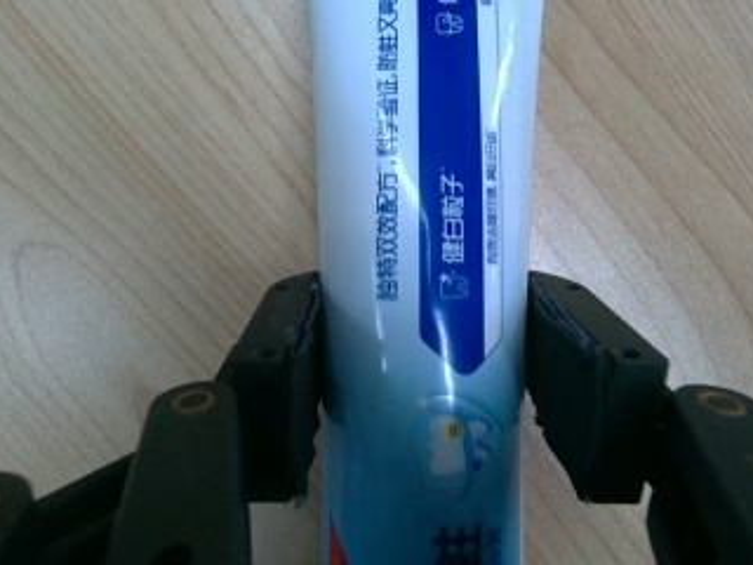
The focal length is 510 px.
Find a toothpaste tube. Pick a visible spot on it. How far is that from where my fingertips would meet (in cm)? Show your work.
Where the fingertips would meet: at (418, 311), depth: about 11.2 cm
Toothpaste tube: at (424, 64), depth: about 7.8 cm
Ahead = object depth - fingertip depth = 7.8 - 11.2 = -3.4 cm
Right of the fingertips: about -0.2 cm
Down from the fingertips: about -4.0 cm
Straight-line distance = sqrt(ahead^2 + right^2 + down^2) = sqrt((-3.4)^2 + (-0.2)^2 + (-4.0)^2) = 5.3 cm
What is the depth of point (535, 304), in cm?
8.6
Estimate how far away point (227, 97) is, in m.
0.118
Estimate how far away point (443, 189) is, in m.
0.078
